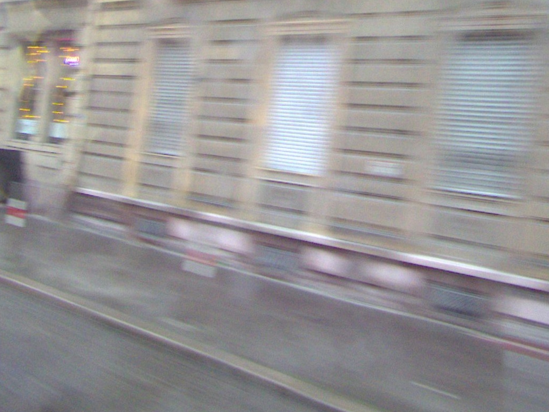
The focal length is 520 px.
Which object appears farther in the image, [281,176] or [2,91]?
[2,91]

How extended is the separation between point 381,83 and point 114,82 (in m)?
5.17

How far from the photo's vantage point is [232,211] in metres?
7.98

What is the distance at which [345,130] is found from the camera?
7.00m

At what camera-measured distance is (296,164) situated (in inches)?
301

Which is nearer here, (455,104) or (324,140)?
(455,104)

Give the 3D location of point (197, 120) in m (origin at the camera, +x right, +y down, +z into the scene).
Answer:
(-1.24, -1.34, 8.49)

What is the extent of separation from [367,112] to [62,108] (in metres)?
7.25

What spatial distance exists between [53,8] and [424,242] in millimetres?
8702

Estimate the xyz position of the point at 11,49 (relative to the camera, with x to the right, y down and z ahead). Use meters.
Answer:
(-5.75, -3.32, 11.69)

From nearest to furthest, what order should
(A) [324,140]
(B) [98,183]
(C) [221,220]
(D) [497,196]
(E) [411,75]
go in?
1. (D) [497,196]
2. (E) [411,75]
3. (A) [324,140]
4. (C) [221,220]
5. (B) [98,183]

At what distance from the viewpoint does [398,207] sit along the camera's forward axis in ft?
21.4

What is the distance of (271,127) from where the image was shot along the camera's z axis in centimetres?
787

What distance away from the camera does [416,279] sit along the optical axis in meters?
6.37

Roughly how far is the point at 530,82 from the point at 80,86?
26.0 feet

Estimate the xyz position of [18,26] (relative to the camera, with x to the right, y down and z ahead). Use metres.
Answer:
(-5.46, -3.70, 11.38)

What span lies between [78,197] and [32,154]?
2.05 meters

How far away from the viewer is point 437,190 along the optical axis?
6511 millimetres

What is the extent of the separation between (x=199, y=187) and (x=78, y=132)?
3110 mm

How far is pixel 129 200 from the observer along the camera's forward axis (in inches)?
361

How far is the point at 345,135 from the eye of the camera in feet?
22.9

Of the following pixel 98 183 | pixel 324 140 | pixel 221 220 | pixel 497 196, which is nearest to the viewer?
pixel 497 196

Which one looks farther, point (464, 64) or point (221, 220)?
point (221, 220)
